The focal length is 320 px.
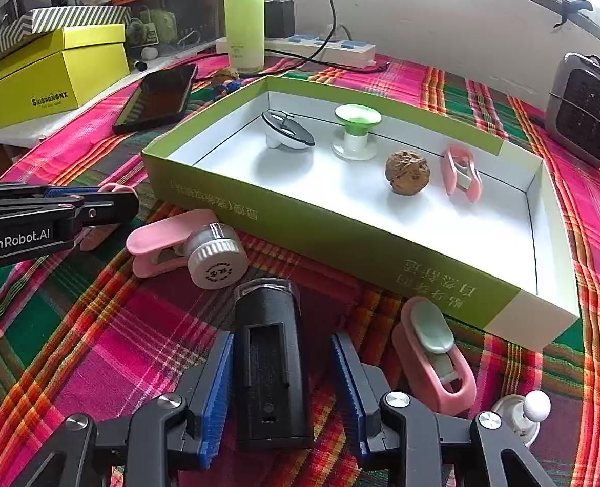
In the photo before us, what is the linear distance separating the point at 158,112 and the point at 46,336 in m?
0.229

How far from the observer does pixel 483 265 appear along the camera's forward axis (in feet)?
0.514

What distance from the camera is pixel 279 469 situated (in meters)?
0.092

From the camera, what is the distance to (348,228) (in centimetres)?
12.9

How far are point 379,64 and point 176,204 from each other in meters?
0.396

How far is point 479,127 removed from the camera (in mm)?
285

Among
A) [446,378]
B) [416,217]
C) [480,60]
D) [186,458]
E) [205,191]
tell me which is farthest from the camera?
[480,60]

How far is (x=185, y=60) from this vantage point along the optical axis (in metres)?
0.451

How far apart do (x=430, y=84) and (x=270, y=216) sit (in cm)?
36.3

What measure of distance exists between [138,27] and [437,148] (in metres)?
0.595

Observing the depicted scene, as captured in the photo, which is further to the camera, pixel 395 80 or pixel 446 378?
pixel 395 80

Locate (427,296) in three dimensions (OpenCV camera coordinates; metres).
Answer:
(0.058, 0.023, 0.133)

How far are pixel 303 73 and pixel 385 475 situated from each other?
15.79 inches

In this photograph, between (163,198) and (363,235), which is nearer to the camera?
(363,235)

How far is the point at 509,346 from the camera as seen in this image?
124 mm

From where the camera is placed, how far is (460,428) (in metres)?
0.067

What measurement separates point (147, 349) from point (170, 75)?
0.352m

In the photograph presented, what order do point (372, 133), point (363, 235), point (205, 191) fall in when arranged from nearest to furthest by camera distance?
point (363, 235) → point (205, 191) → point (372, 133)

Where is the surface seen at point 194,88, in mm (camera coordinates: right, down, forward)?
(-122, -186, 328)

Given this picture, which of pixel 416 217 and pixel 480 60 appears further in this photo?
pixel 480 60

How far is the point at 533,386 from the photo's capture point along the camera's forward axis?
109 millimetres

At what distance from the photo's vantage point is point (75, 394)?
103 mm

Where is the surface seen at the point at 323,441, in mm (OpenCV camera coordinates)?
(10, 73, 100)
